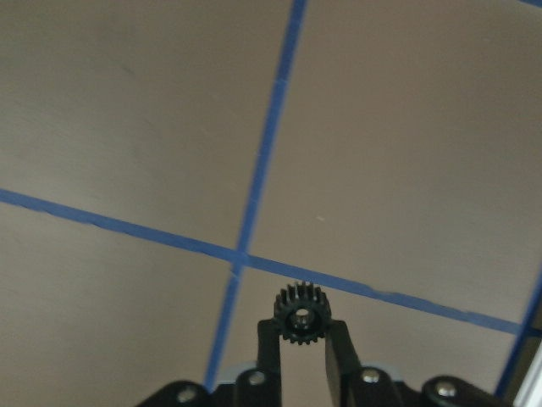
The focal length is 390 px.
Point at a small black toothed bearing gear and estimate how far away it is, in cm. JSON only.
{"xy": [301, 318], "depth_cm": 16.6}
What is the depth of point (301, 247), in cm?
30.9
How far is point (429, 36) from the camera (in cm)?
28.1
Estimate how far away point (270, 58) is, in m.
0.284
